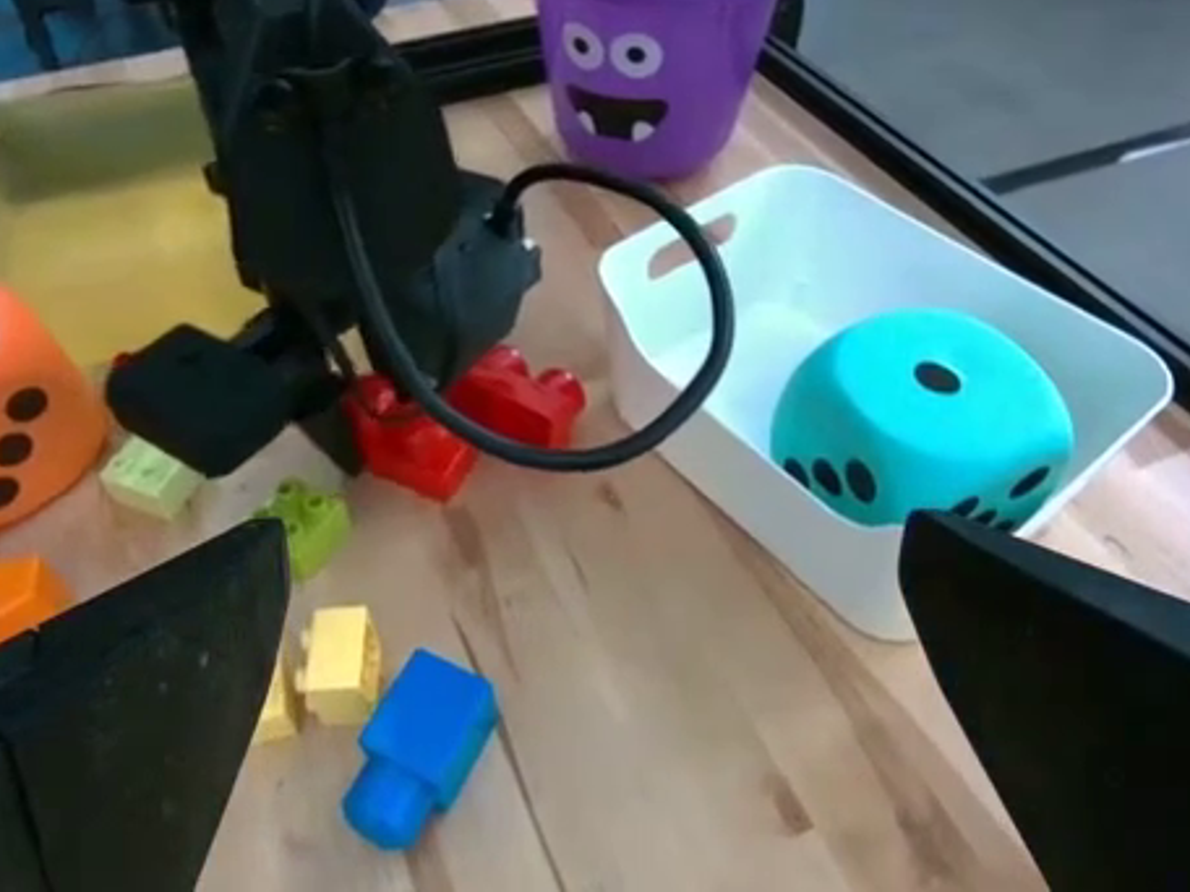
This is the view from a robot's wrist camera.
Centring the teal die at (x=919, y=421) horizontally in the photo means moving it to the left.
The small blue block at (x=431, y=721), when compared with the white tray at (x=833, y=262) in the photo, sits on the left.
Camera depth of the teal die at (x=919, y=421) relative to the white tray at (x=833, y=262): closer.
